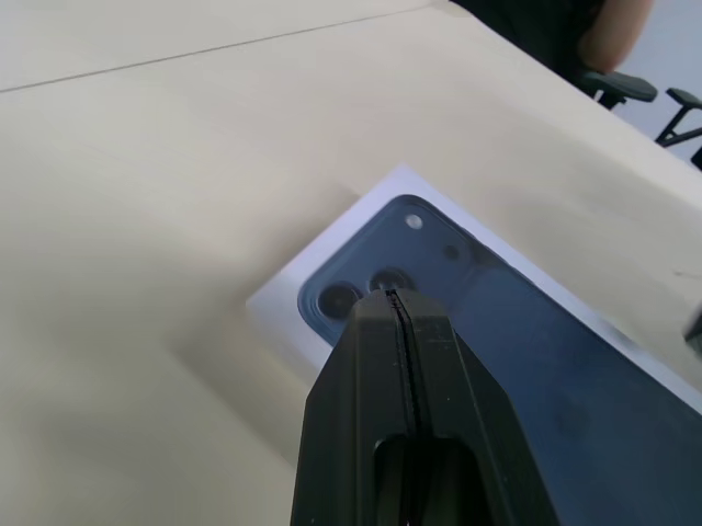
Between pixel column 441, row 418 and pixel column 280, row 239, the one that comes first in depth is pixel column 441, row 418.
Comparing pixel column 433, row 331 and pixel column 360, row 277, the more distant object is pixel column 360, row 277.
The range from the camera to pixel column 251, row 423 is 0.141 metres.
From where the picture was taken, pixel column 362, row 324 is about 0.075 metres away.
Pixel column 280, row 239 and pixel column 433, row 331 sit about 0.123 metres from each other.
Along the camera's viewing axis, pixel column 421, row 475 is 0.060 metres out.
